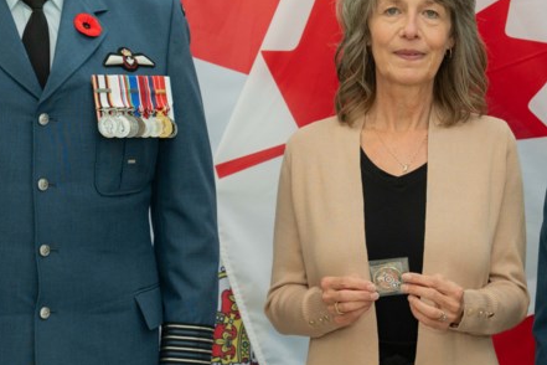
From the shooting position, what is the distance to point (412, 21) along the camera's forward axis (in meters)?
2.38

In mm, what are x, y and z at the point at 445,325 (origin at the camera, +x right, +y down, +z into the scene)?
(342, 284, 2205)

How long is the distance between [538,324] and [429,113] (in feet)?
1.69

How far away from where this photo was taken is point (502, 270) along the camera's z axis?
7.62 ft

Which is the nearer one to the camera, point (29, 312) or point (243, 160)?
point (29, 312)

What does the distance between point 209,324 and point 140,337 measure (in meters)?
0.14

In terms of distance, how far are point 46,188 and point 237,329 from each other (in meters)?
1.31

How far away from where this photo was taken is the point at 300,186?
2377mm

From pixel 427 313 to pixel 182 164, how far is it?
0.56 metres

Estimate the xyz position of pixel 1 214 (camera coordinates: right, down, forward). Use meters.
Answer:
(-0.50, 0.06, 2.09)

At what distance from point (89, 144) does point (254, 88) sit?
89 centimetres

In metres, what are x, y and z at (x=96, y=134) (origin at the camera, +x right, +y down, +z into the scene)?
(-0.34, -0.09, 2.14)

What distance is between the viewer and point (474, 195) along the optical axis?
2312 mm

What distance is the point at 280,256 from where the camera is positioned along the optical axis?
2.42 m

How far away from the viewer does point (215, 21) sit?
3.13 metres

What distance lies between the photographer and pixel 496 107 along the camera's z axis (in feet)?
9.72

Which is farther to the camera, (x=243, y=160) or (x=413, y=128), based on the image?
(x=243, y=160)

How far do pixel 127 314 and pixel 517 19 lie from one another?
4.59 feet

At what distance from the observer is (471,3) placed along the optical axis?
2452mm

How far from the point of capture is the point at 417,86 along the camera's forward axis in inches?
95.7

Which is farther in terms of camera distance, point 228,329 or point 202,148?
point 228,329
